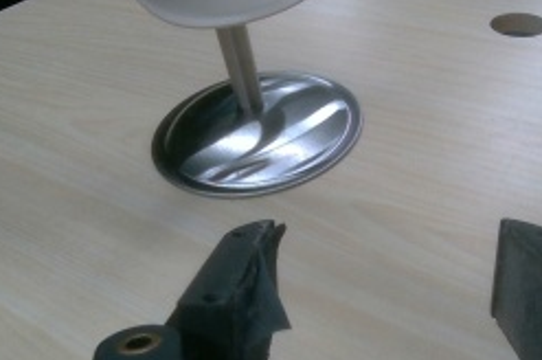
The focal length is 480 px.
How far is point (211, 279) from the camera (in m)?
0.08
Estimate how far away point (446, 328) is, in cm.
22.0
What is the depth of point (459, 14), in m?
0.43
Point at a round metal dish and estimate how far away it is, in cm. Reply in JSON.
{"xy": [229, 152], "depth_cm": 31.6}
